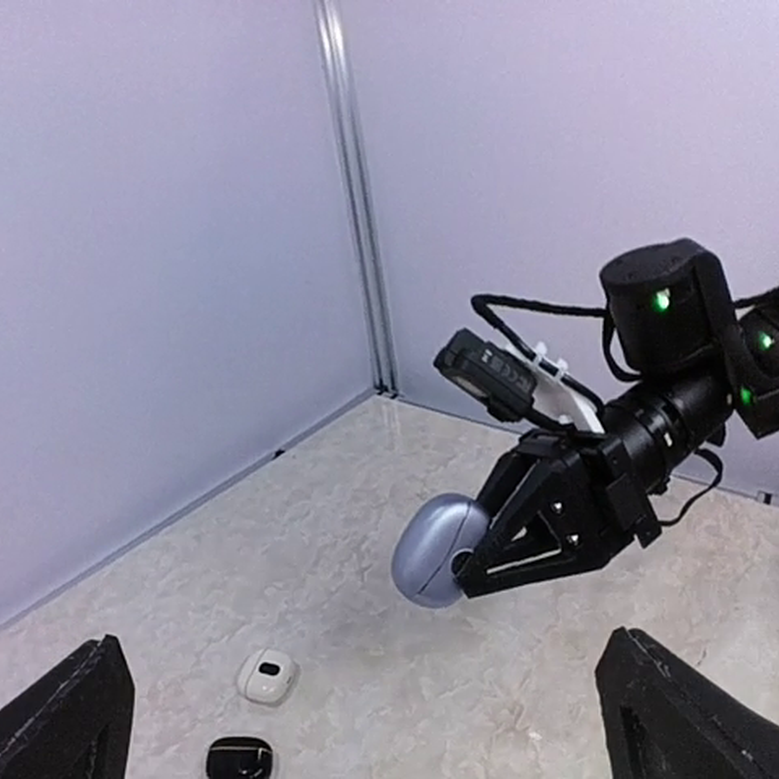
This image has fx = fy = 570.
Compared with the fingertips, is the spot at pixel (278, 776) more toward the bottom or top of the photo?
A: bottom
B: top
A
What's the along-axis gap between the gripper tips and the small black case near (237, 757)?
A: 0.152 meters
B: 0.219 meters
A
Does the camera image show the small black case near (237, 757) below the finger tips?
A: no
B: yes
B
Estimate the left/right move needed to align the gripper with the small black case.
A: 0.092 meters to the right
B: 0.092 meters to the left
B
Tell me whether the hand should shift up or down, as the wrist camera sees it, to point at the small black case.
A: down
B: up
A
